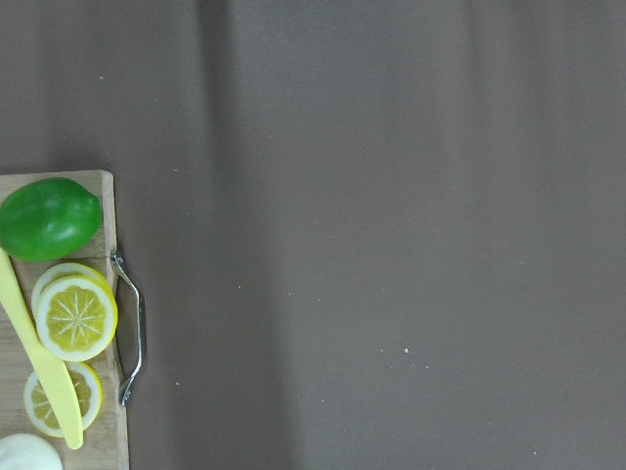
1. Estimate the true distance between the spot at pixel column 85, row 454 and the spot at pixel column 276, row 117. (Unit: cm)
About 29.0 centimetres.
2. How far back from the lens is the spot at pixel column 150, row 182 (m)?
About 0.348 metres.
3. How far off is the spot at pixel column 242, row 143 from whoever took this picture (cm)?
About 34.5 centimetres.
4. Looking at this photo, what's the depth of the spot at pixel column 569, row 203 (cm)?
About 33.6 centimetres.
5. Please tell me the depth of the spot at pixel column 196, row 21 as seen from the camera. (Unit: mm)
About 345 millimetres.
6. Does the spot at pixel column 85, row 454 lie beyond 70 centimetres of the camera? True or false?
False.
